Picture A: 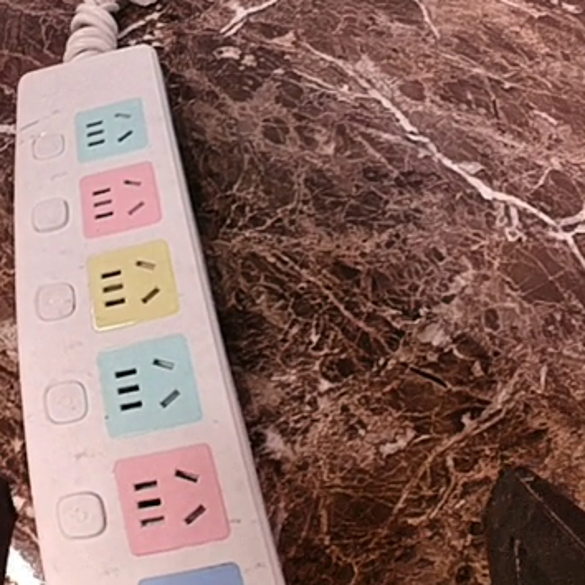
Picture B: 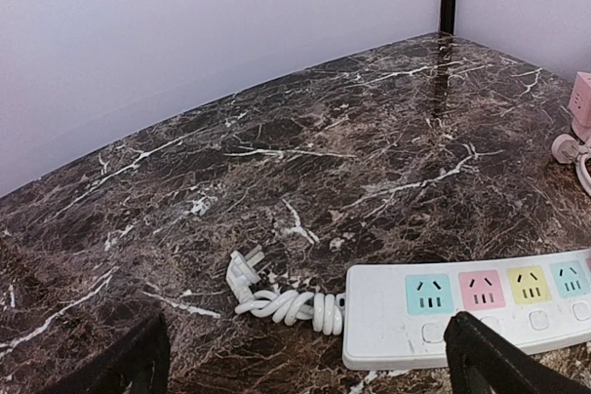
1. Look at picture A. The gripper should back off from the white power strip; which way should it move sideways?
right
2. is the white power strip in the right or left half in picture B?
right
